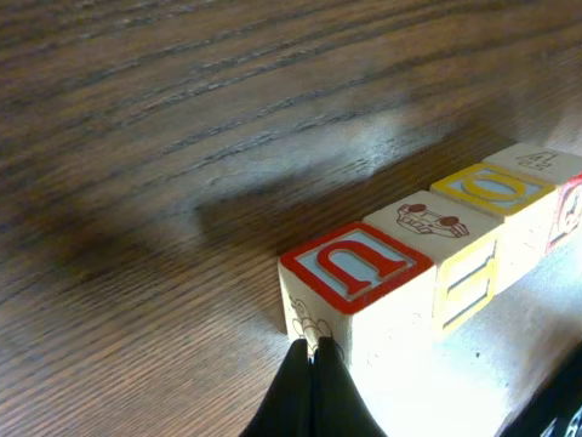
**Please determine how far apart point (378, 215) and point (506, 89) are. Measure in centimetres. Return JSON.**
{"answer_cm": 7.1}

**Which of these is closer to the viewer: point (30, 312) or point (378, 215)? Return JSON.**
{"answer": "point (30, 312)"}

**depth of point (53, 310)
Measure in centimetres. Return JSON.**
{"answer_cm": 8.0}

